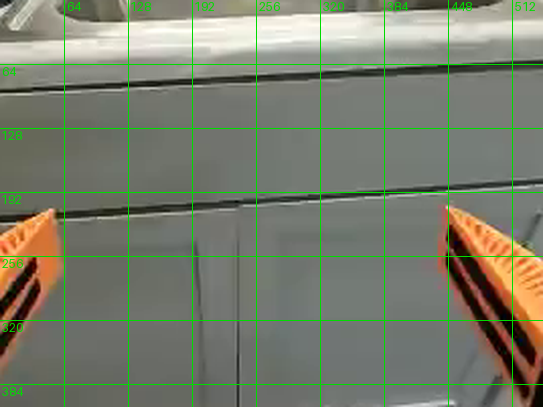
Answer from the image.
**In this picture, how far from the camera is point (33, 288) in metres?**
about 0.168 metres

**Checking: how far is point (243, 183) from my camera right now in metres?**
about 0.548 metres

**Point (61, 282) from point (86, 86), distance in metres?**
about 0.270 metres

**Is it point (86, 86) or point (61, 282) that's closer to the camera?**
point (86, 86)

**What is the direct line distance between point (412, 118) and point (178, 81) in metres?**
about 0.255 metres

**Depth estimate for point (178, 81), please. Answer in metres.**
about 0.460 metres

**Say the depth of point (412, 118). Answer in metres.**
about 0.529 metres

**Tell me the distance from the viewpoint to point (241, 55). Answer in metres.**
about 0.448 metres

